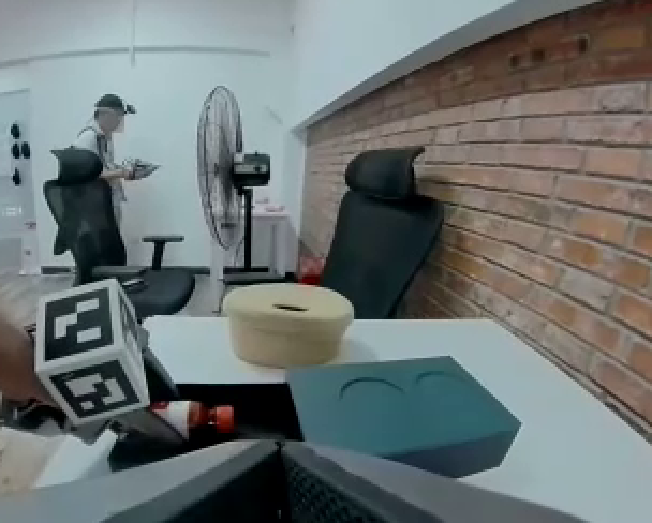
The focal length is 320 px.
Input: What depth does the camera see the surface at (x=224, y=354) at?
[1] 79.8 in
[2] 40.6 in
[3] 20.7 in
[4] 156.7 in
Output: [3]
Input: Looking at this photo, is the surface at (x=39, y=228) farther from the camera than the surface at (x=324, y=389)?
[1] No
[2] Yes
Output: [2]
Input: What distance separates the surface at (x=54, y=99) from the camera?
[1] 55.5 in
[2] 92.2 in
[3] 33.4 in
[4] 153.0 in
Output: [2]
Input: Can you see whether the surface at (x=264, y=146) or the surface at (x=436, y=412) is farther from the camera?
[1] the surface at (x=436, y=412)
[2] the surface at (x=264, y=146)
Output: [2]
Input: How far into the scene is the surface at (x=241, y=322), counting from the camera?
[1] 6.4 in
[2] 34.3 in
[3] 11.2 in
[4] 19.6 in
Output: [4]
